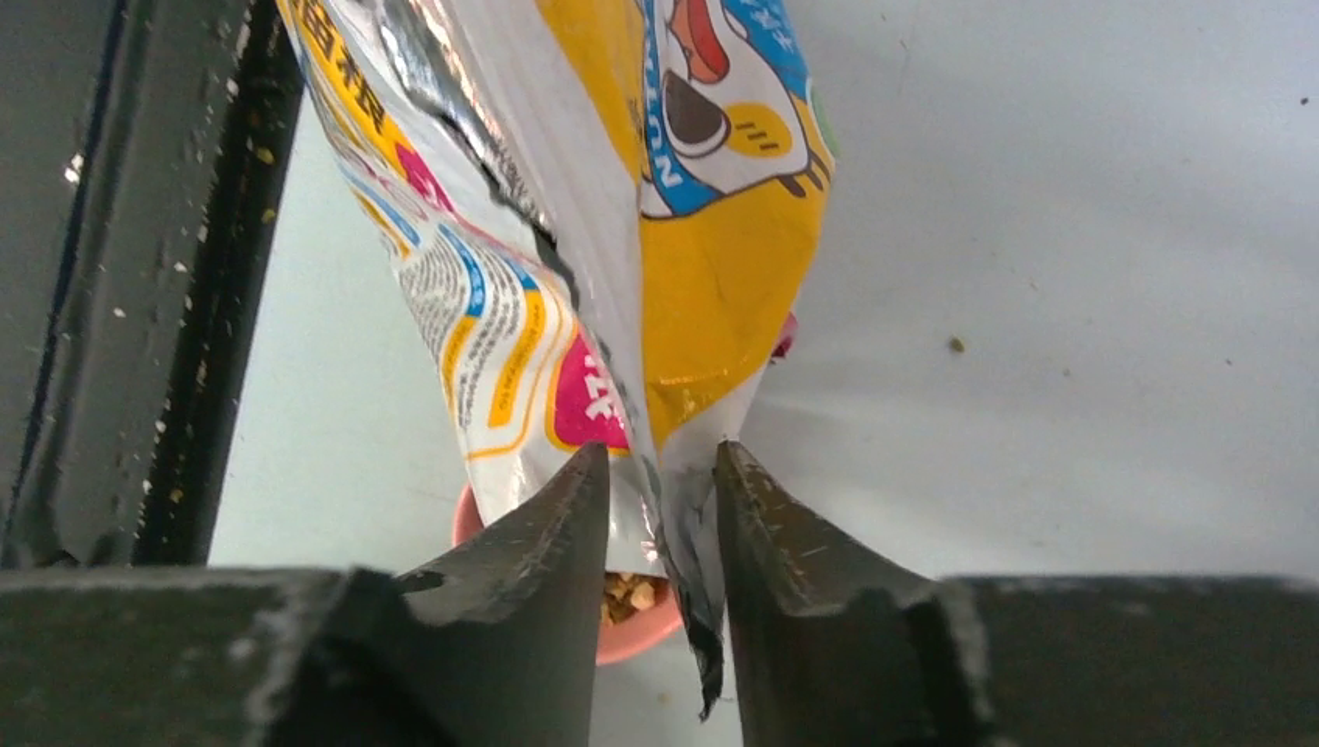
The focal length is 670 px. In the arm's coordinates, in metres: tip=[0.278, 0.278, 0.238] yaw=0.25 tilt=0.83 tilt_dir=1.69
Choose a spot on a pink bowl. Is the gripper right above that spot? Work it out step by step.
Pink bowl: pixel (629, 637)
Spot straight below the gripper: (608, 382)
Gap right in the picture ≈ 0.008 m
Gap up in the picture ≈ -0.127 m
Picture right, in the arm's axes = (cos(yaw), sin(yaw)) = (cos(0.25), sin(0.25)) = (0.969, 0.247)
Picture up, in the arm's axes = (-sin(yaw), cos(yaw)) = (-0.247, 0.969)
Move = gap right × picture right + gap up × picture up = 0.008 × (0.969, 0.247) + (-0.127) × (-0.247, 0.969) = (0.039, -0.121) m
Goal = tip + move = (0.278, 0.278) + (0.039, -0.121) = (0.317, 0.157) m
Length of the move = √(0.039² + (-0.121)²) = 0.127 m
Lined up (within 0.02 m)? 0.127 ≥ 0.02, so no
